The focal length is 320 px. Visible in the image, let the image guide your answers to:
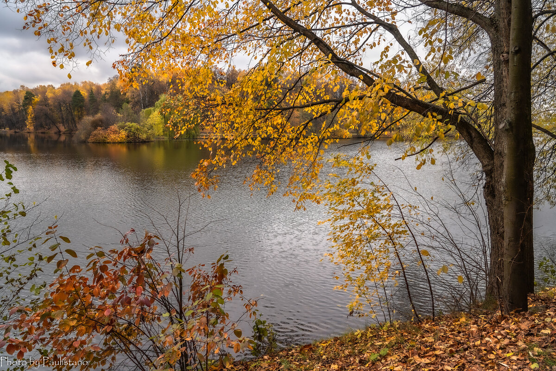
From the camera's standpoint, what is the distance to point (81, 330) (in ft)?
9.27

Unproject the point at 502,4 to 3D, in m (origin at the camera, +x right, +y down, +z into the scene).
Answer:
(2.92, -2.36, 4.12)

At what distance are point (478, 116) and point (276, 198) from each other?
1144 cm

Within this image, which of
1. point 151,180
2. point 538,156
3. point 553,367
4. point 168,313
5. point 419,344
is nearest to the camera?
point 553,367

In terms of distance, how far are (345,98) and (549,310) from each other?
377 centimetres

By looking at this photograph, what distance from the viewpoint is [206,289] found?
334 centimetres

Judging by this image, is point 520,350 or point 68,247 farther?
point 68,247

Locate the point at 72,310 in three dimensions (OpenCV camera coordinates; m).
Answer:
(-1.78, 1.09, 2.75)

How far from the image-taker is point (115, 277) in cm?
309

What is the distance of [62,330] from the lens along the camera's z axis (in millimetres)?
2811

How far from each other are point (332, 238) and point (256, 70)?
3819 mm

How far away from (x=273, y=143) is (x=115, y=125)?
51183 millimetres

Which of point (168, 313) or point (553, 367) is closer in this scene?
point (553, 367)

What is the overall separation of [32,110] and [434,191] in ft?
291

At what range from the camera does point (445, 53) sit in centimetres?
292

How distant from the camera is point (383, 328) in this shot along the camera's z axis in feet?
18.5

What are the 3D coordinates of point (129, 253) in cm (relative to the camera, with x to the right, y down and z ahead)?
(-138, 63, 295)

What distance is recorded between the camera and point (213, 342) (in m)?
2.54

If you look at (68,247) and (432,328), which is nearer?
(432,328)

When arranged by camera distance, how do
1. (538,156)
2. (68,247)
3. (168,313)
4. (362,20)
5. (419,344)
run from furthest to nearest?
(68,247)
(538,156)
(362,20)
(419,344)
(168,313)

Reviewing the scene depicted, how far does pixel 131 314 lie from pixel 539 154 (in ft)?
31.1

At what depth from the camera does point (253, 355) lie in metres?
6.02

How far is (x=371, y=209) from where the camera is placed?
5832 millimetres
